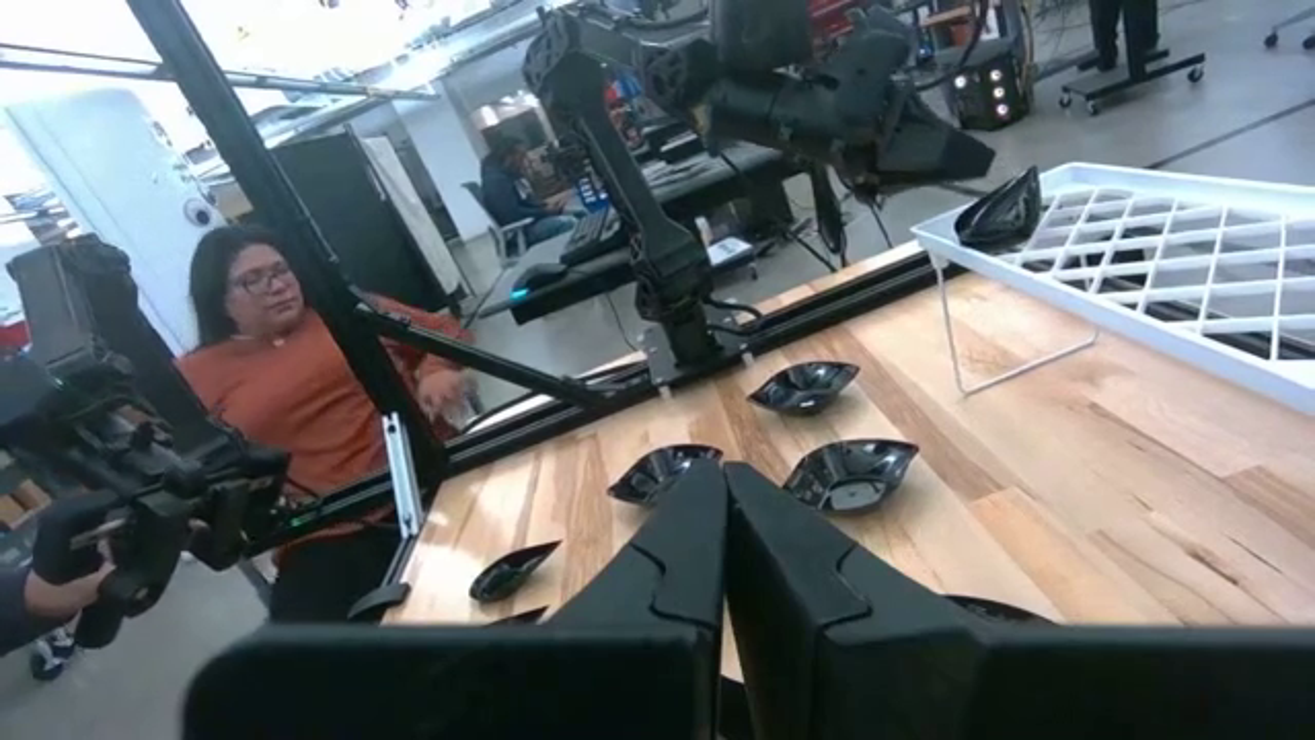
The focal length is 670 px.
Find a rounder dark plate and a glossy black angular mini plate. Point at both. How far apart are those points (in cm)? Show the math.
Rounder dark plate: pixel (654, 471), depth: about 63.9 cm
Glossy black angular mini plate: pixel (847, 475), depth: about 51.6 cm
Difference across the image: about 15.1 cm
Depth difference = 63.9 - 51.6 = 12.3 cm
Straight-line distance = sqrt(difference across the image^2 + depth difference^2) = sqrt(15.1^2 + 12.3^2) = 19.5 cm
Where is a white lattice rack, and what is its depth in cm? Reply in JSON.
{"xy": [1172, 255], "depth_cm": 36.0}
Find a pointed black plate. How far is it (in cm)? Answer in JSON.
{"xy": [496, 584], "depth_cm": 59.9}
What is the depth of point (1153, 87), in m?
3.735
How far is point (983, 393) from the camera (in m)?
0.573
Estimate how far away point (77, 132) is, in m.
3.513
